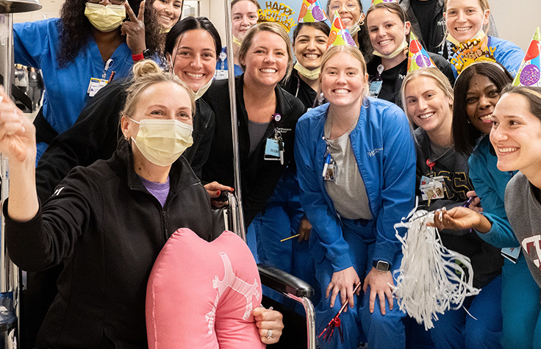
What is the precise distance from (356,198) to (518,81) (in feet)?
2.57

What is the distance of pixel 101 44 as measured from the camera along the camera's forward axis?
9.05 ft

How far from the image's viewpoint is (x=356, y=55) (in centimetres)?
278

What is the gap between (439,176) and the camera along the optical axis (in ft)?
9.19

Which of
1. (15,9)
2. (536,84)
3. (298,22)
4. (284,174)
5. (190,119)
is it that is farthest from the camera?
(298,22)

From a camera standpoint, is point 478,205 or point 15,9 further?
point 478,205

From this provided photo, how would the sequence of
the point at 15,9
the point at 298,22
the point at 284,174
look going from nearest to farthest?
the point at 15,9
the point at 284,174
the point at 298,22

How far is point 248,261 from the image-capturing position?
6.66ft

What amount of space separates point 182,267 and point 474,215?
1.08 meters

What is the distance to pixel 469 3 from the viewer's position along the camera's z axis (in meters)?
3.13

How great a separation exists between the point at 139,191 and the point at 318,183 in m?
1.06

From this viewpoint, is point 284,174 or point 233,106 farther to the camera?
point 284,174

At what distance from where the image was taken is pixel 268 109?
2943 millimetres

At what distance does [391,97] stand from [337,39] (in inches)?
23.6

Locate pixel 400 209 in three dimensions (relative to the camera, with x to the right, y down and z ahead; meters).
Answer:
(0.51, 0.14, 2.75)

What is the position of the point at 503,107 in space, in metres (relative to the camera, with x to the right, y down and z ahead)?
(0.67, -0.19, 2.00)

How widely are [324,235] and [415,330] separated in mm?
697

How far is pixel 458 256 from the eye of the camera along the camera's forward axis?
2671mm

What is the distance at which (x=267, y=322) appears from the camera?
6.61 feet

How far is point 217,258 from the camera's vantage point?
6.36ft

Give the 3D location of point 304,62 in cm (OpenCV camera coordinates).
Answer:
(17, -54, 341)

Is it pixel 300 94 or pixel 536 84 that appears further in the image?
pixel 300 94

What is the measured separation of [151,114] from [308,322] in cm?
72
